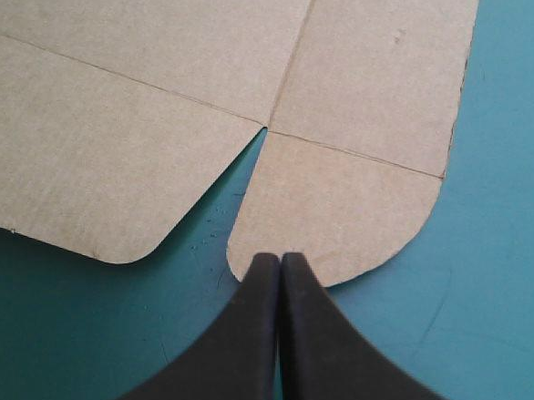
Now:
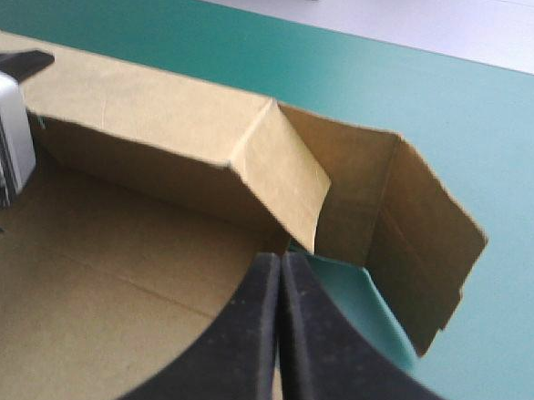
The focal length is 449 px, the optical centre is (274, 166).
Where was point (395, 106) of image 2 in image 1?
out of view
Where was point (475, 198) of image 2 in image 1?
out of view
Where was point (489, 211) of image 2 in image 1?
out of view
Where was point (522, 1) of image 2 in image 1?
out of view
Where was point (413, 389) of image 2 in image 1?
on the gripper
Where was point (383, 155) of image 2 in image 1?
out of view
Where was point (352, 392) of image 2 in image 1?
on the gripper
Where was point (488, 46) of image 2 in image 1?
out of view
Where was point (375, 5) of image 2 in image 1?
out of view
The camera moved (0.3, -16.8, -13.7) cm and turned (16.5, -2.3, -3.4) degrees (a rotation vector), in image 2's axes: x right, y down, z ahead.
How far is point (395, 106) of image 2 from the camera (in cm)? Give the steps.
In image 1: out of view, so can't triangulate
Estimated depth: about 61.2 cm
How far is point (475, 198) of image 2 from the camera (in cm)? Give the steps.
In image 1: out of view, so can't triangulate
Estimated depth: about 51.5 cm
